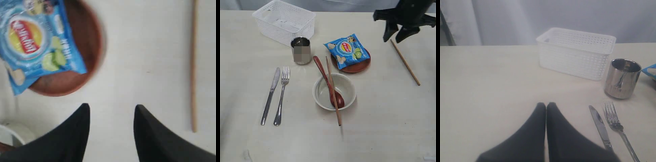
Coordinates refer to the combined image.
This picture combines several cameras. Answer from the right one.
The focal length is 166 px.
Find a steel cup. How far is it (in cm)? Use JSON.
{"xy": [622, 78], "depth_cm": 37.7}
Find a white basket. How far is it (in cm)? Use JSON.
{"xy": [575, 58], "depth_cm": 45.9}
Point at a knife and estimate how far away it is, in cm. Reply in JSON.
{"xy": [600, 126], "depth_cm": 33.9}
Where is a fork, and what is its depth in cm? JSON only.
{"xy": [617, 126], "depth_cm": 34.0}
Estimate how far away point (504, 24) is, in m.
0.79
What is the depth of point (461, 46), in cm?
68.7
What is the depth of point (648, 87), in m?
0.46
